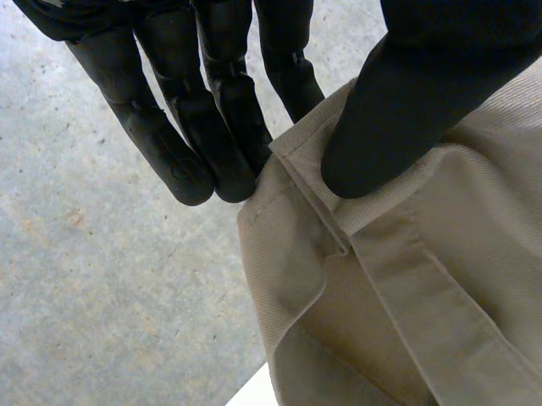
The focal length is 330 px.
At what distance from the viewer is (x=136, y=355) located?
555 millimetres

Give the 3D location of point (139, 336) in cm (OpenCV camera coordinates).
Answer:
(-22.4, 22.1, 56.0)

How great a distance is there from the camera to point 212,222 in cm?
61.5

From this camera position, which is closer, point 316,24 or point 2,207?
point 2,207

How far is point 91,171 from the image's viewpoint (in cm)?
56.1

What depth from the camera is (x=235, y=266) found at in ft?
2.036

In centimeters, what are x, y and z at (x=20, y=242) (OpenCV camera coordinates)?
(-39.9, 5.8, 52.3)

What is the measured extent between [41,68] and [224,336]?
557 millimetres

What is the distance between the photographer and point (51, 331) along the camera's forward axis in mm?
524

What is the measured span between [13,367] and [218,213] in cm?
39.5

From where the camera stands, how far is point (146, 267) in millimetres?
574

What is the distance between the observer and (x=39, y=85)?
0.547 metres

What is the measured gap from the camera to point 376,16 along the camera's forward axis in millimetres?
776

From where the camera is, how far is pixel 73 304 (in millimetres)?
536

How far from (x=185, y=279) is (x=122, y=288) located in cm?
10.4

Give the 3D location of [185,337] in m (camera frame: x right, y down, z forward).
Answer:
(-0.151, 0.233, 0.582)

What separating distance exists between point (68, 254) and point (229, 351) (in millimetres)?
322

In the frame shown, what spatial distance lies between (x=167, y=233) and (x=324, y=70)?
1.556ft

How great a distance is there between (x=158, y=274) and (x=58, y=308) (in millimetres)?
160

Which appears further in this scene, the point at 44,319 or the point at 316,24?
the point at 316,24
